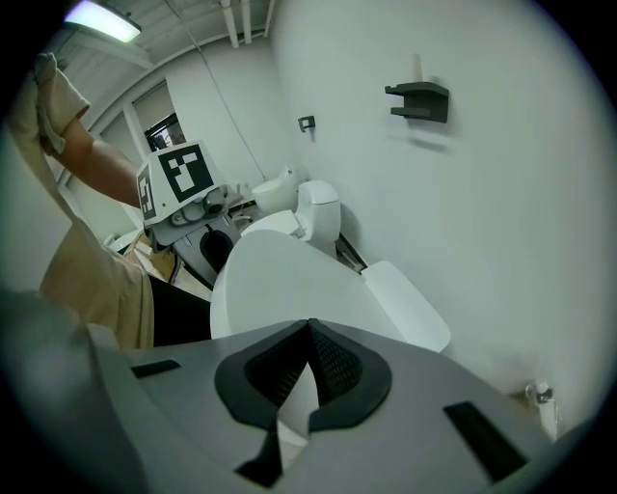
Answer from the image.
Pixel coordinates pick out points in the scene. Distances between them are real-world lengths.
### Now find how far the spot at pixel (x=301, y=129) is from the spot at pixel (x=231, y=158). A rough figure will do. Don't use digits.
one hundred thirty-five centimetres

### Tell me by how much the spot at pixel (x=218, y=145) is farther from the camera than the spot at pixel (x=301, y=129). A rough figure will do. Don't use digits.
fifty-five centimetres

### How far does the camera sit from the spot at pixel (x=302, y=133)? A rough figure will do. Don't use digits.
one hundred thirty-eight centimetres

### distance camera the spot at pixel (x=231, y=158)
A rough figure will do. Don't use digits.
one hundred eighty-four centimetres

